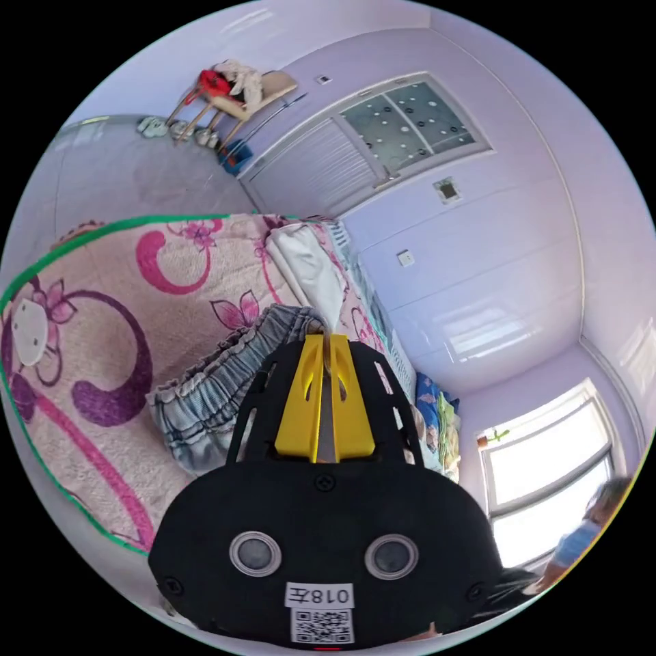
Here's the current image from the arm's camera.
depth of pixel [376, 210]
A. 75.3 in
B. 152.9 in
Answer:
A.
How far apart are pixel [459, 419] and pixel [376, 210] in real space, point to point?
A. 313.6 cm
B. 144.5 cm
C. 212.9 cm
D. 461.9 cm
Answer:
A.
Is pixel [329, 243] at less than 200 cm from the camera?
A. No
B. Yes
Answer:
B.
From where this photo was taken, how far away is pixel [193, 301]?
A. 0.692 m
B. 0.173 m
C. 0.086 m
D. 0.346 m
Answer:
D.
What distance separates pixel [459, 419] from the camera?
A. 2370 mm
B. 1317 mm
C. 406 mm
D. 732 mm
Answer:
A.
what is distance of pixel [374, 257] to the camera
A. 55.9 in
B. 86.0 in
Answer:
B.
